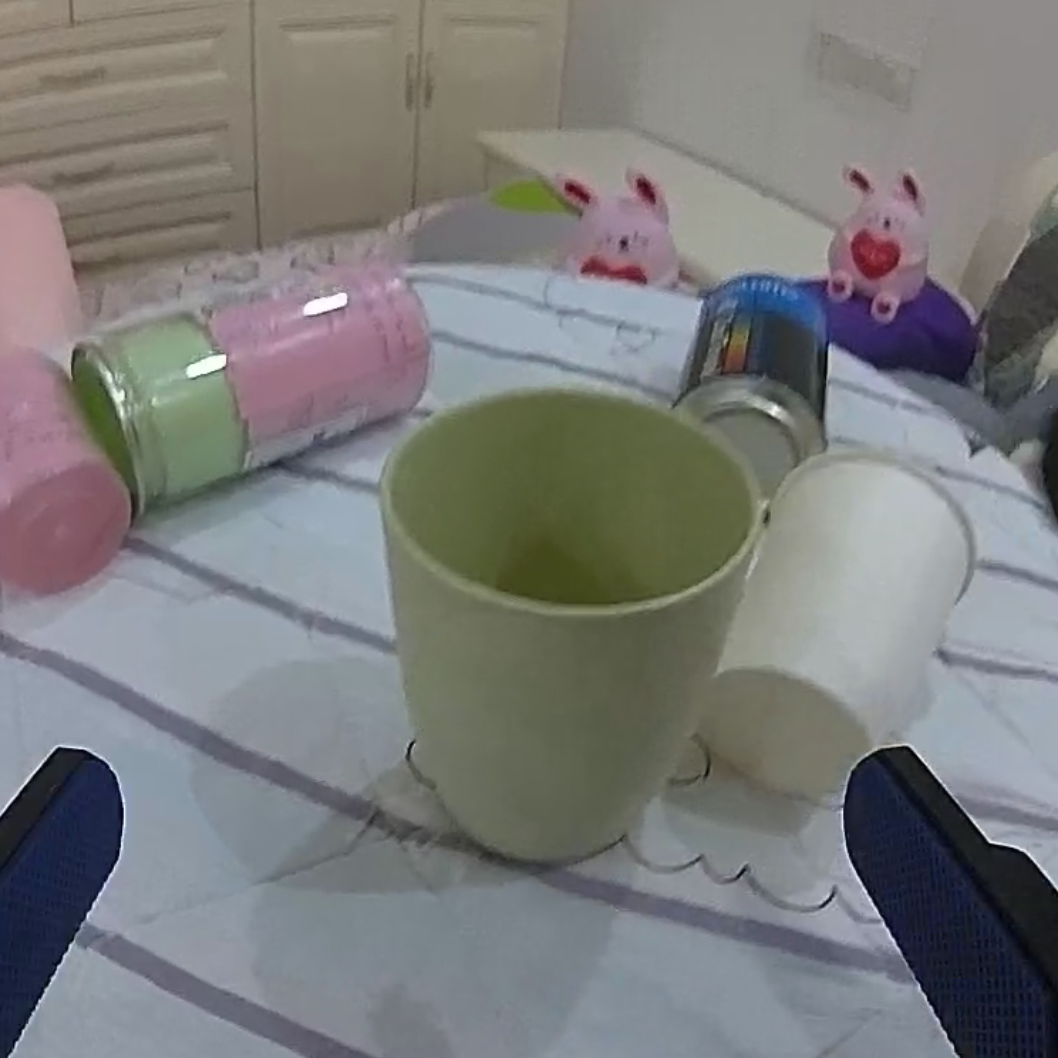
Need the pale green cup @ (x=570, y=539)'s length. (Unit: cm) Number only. 11.2
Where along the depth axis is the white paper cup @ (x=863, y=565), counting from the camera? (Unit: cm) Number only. 22.9
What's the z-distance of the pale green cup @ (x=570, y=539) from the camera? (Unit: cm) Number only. 22.8
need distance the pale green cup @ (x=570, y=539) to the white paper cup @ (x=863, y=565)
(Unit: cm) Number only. 8.4
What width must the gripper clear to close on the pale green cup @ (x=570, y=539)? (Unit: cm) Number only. 6.8
